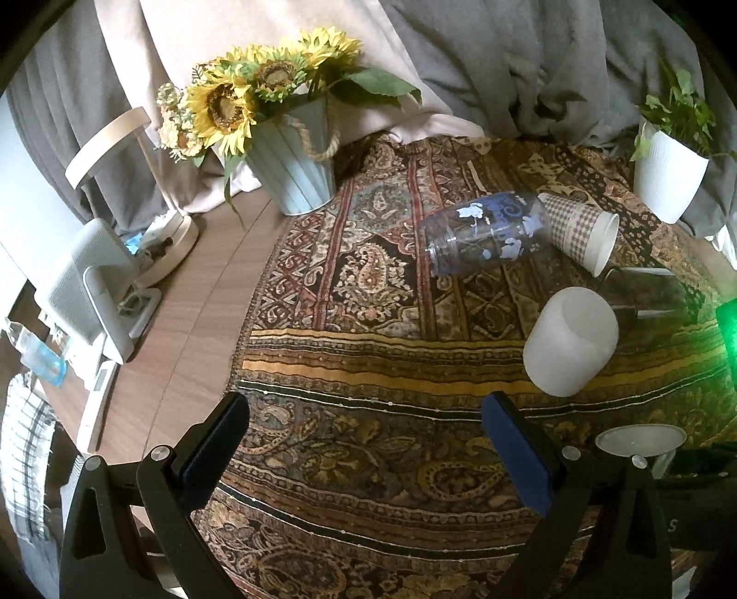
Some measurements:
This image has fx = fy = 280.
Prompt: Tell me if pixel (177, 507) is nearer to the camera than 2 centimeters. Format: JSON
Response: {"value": false}

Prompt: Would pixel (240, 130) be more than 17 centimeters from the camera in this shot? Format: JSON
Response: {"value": true}

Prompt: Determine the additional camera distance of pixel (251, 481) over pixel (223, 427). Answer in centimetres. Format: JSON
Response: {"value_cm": 10.9}

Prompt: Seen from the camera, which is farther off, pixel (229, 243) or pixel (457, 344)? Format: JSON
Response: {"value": "pixel (229, 243)"}

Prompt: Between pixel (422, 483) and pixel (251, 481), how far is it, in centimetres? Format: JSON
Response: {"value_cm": 13.8}

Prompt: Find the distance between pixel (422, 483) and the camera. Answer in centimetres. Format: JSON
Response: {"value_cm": 17.0}

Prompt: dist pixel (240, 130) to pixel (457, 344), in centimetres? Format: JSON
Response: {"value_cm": 29.4}

